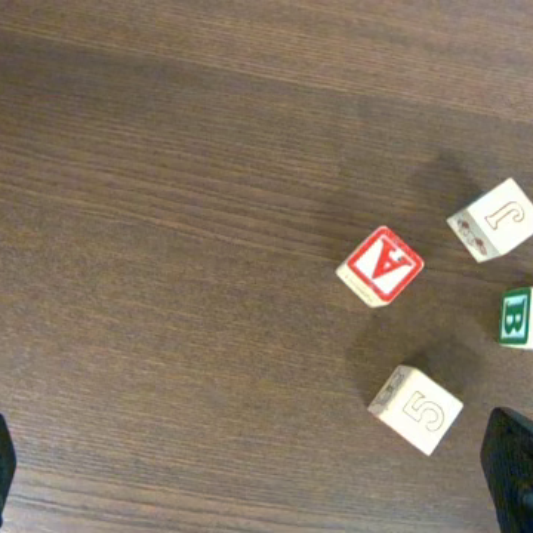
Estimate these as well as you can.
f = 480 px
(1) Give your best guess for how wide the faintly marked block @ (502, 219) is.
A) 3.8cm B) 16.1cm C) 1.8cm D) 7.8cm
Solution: A) 3.8cm
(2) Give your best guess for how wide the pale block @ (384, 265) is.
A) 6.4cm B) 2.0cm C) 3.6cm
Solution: C) 3.6cm
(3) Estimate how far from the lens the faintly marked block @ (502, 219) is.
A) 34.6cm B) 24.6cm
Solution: B) 24.6cm
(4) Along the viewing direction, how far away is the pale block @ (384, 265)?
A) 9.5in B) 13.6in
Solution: A) 9.5in
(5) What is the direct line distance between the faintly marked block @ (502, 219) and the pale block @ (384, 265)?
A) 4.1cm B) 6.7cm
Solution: B) 6.7cm
